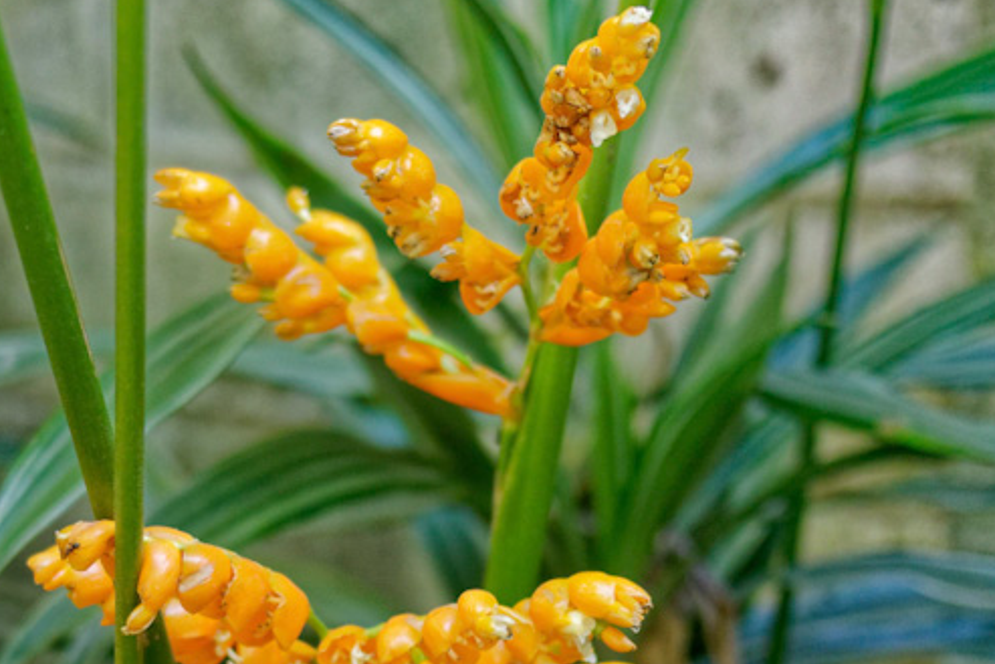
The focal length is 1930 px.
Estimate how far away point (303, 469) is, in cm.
65.6
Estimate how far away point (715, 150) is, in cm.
89.9
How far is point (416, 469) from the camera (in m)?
0.675
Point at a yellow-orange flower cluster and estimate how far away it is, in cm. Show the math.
Location: (323, 283)
Edge pixels: (158, 176), (505, 408)
Apparent span = √((505 - 158)² + (408 - 176)²) = 417 px
Real span ≈ 9.3 cm
Distance from the camera = focal length · real span / apparent span = 1930 · 9.3 / 417 = 43.0 cm
